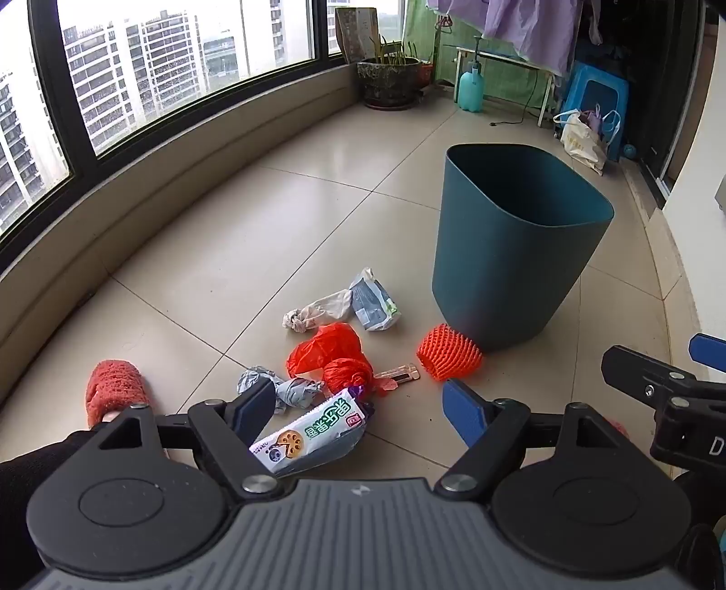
Estimate depth: the dark teal bin at pixel x=508, y=268. Roughly is fine. The depth is 40 cm.
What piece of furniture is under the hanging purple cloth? a small table
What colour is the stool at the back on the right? blue
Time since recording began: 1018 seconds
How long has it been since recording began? 1018 seconds
Check: the plant pot at pixel x=390, y=82 nearer than 300 cm to camera? yes
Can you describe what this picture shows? A gripper faces scattered wrappers and bags near a large bin on the tiled floor of a room with wide windows overlooking tall buildings.
